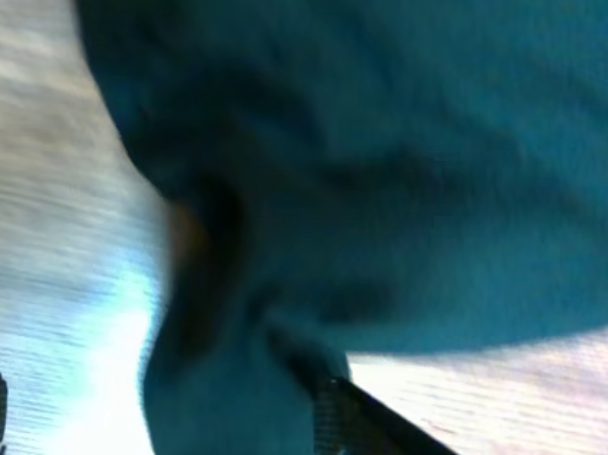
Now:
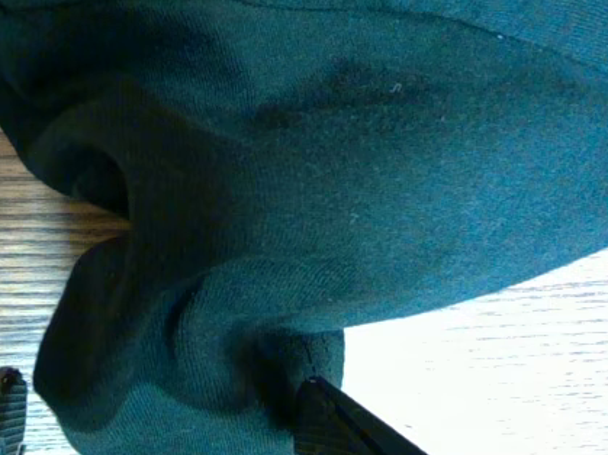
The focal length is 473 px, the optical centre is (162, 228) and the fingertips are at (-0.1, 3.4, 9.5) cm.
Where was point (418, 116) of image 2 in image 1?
[451, 199]
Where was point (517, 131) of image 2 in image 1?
[524, 228]
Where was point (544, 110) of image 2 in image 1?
[547, 218]
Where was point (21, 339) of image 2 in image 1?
[71, 297]
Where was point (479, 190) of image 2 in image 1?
[487, 262]
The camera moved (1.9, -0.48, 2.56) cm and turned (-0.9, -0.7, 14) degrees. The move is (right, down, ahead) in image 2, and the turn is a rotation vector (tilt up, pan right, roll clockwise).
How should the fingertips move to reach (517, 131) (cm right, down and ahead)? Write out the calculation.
Same point in image 1: (524, 228)
Lens distortion: small
Without the rotation = (524, 228) rotated by (0.9, 0.7, -14) degrees = (522, 131)
Disparity in x = 522 - 517 = 5 px, too small to triangulate
Depth by eye ~ 10.0 cm
Right of the camera = (x - centre x) * depth / focal length = (517 - 162) * 10.0 / 473 = 7.5 cm
Down from the camera = (y - centre y) * depth / focal length = (131 - 228) * 10.0 / 473 = -2.1 cm
From the fingertips = (right, down, depth) - fingertips = (7.5, -2.1, 10.0) - (-0.1, 3.4, 9.5) = (7.6, -5.5, 0.5) cm
Between the fingers? no
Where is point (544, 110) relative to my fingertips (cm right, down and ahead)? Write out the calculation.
Same point in image 1: (547, 218)
Lens distortion: small
Without the rotation = (547, 218) rotated by (0.9, 0.7, -14) degrees = (542, 116)
Disparity in y = 116 - 110 = 6 px, too small to triangulate
Depth by eye ~ 10.2 cm
Right of the camera ~ 8.4 cm
Down from the camera ~ -2.6 cm
From the fingertips = (right, down, depth) - fingertips = (8.4, -2.6, 10.2) - (-0.1, 3.4, 9.5) = (8.5, -6.0, 0.7) cm
Between the fingers? no
